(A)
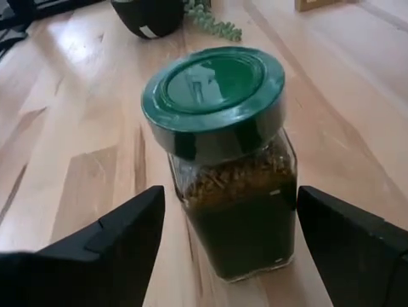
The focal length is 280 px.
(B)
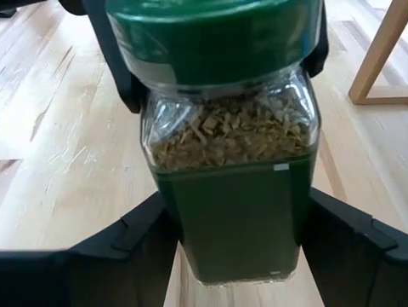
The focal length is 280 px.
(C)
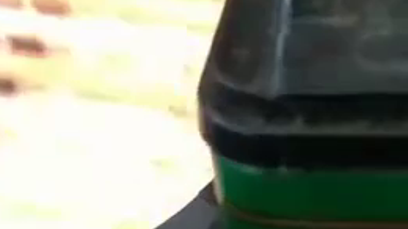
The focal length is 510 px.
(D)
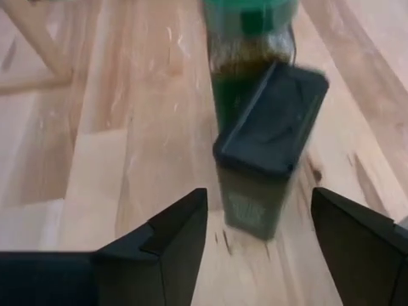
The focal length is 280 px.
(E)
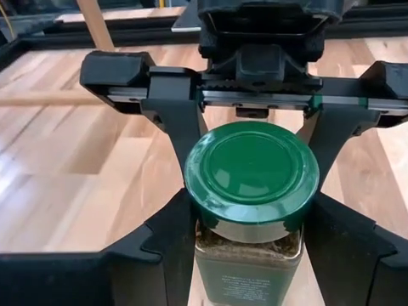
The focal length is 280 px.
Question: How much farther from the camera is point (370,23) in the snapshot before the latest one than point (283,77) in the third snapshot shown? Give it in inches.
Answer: 8.4in

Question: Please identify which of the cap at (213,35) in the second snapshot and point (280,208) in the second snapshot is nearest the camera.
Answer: the cap at (213,35) in the second snapshot

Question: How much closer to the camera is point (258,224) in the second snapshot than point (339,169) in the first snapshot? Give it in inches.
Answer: 3.4in

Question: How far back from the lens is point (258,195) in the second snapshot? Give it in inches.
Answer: 2.9in

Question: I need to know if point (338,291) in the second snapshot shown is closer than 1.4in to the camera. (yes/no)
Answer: no

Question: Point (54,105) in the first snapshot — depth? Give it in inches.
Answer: 12.3in

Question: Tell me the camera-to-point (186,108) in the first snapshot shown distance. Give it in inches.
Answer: 3.0in

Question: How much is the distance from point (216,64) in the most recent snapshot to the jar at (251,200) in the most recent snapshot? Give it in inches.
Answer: 3.5in

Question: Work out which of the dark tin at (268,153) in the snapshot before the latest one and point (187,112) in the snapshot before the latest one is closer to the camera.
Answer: the dark tin at (268,153) in the snapshot before the latest one

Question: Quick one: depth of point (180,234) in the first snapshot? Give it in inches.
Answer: 6.4in

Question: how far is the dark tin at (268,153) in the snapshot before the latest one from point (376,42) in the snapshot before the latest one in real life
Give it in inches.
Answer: 9.0in

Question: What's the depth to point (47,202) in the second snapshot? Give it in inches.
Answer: 8.4in

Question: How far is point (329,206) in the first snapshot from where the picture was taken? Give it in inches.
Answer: 3.3in

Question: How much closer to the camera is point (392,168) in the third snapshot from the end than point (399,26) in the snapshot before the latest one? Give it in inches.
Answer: 8.1in

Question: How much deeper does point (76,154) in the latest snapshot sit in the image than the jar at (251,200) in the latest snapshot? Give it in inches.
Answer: 8.5in

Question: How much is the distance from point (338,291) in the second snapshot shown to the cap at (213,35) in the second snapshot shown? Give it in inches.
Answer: 2.9in

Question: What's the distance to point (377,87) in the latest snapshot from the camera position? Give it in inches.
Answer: 5.2in

